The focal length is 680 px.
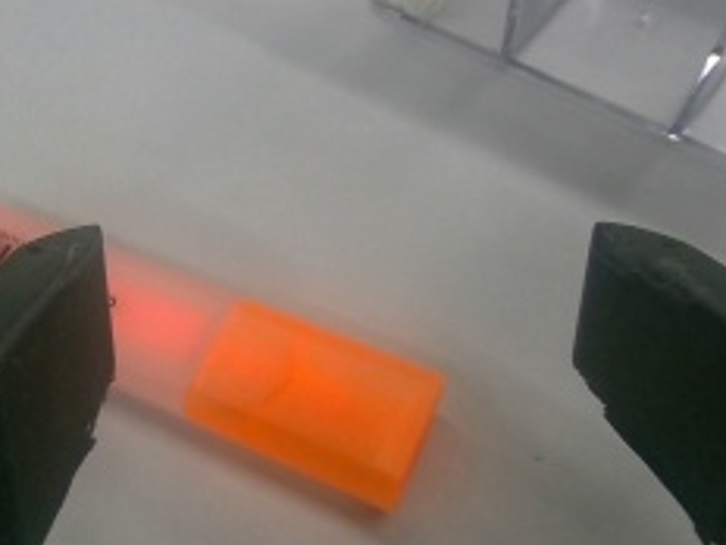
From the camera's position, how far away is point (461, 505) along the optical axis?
11.9 centimetres

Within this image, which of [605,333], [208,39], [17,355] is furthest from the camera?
[208,39]

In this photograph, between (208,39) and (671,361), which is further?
(208,39)

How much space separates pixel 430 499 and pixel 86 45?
0.480ft

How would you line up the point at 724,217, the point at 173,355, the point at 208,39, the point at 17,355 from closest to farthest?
the point at 17,355, the point at 173,355, the point at 724,217, the point at 208,39

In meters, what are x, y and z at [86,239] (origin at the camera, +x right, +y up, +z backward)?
(-0.037, 0.004, -0.087)

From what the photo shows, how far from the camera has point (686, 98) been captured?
0.159 m

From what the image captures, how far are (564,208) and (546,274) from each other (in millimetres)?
17

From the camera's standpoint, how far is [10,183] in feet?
0.515

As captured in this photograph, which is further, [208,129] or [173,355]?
[208,129]

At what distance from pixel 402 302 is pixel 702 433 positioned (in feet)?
0.222

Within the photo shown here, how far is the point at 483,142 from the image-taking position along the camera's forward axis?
15.7 cm

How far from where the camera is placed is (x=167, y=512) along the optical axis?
12.0 centimetres

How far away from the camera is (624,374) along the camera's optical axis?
0.294 feet

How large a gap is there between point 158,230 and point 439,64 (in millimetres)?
79

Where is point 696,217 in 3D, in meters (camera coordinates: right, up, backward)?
(0.068, 0.011, -0.146)

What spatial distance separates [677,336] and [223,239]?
0.309 ft

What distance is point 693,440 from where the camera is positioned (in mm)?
80

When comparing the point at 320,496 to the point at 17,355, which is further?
the point at 320,496

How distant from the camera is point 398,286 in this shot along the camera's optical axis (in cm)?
14.0

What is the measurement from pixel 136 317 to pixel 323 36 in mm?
93

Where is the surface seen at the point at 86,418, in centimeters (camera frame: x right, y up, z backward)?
(-3.4, -1.8, -8.1)

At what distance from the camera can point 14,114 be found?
6.61 inches
